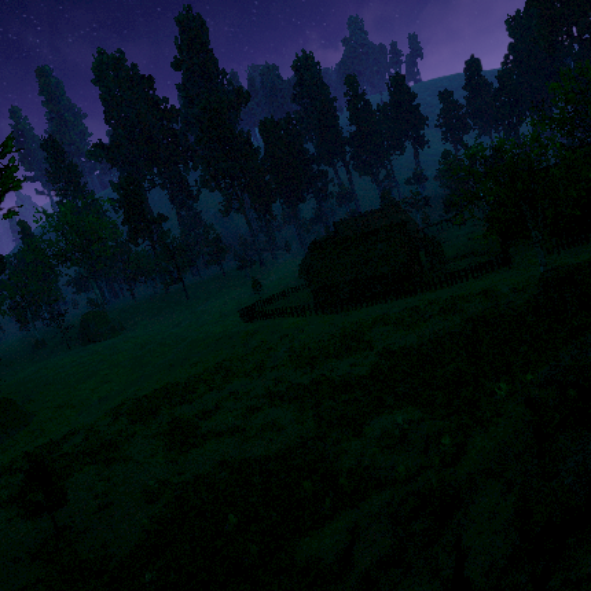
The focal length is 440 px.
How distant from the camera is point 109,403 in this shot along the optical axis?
1498 inches

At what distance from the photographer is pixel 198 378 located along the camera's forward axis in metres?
37.5

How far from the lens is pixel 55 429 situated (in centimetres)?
3623

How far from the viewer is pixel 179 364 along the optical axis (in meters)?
42.2

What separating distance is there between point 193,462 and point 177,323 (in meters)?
49.4

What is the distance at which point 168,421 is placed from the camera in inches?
1153

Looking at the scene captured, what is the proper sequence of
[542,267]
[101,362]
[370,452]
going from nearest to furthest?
[370,452]
[542,267]
[101,362]

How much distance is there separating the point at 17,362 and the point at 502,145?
251 ft

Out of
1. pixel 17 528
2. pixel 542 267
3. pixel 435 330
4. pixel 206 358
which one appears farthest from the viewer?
pixel 206 358

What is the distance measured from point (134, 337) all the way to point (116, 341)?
2984 mm

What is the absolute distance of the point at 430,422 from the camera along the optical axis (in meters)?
15.3

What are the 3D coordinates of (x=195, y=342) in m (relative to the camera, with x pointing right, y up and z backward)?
(-10.53, -4.94, -46.11)

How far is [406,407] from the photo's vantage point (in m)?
17.7

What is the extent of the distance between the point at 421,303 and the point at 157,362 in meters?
28.2

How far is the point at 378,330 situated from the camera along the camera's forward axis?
36.3m

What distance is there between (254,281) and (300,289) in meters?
8.33

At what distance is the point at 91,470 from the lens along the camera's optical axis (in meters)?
25.1

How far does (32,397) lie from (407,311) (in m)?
40.3

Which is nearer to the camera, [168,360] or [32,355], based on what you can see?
[168,360]

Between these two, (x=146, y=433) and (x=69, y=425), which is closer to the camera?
(x=146, y=433)

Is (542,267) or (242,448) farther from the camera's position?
(542,267)

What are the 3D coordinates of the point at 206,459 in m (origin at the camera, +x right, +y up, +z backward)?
(-4.35, -7.94, -21.78)

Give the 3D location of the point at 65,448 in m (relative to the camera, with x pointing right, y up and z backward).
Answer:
(-15.65, -10.37, -29.78)
